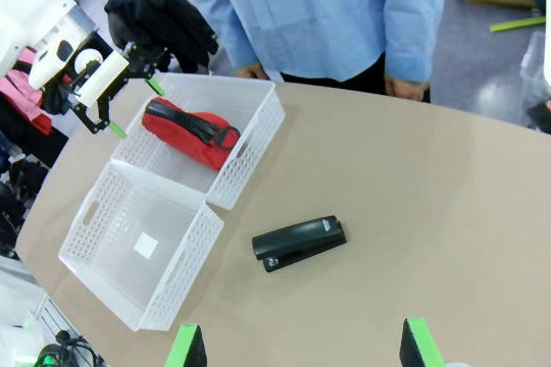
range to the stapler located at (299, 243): 46 centimeters
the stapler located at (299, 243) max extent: 11 centimeters
